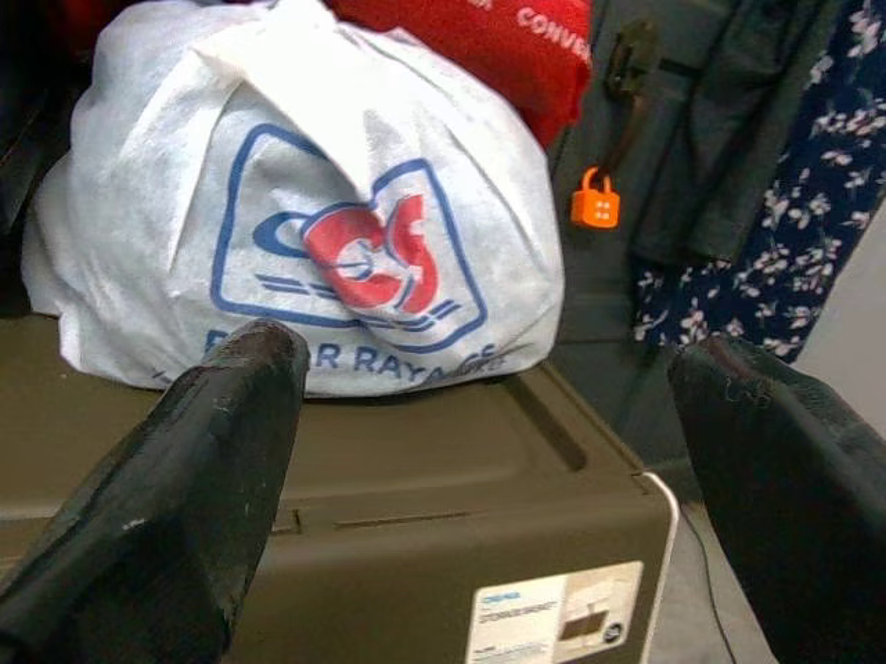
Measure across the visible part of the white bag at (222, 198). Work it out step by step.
True size ~ 31.5 cm
Endpoints: (35, 198), (551, 198)
Size in the image = 551 - 35 = 516 px
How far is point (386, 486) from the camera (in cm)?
29.5
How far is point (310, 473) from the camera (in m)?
0.290
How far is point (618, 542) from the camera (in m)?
0.297
